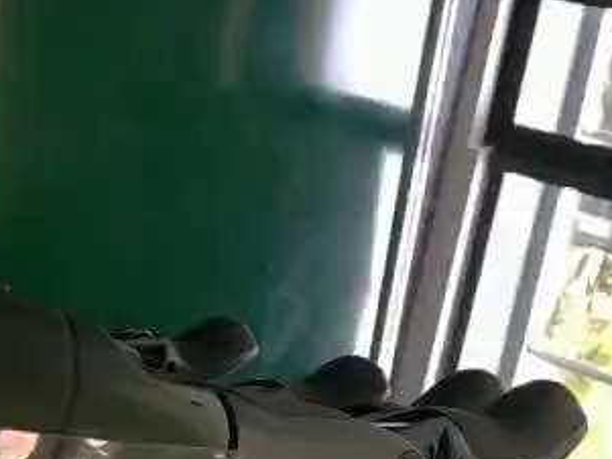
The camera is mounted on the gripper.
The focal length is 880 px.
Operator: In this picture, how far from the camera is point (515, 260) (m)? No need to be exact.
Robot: 3.1 meters
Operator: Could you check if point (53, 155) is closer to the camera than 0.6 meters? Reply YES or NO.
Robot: YES
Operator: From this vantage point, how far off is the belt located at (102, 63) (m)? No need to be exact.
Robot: 0.5 meters
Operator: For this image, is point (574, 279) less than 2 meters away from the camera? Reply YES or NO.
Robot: NO
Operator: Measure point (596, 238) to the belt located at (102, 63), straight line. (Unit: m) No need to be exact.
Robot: 2.7 meters
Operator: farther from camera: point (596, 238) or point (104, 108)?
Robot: Point (596, 238)
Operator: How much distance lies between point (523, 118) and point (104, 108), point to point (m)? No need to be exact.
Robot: 2.7 meters
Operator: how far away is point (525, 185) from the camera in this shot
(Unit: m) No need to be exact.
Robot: 3.1 meters
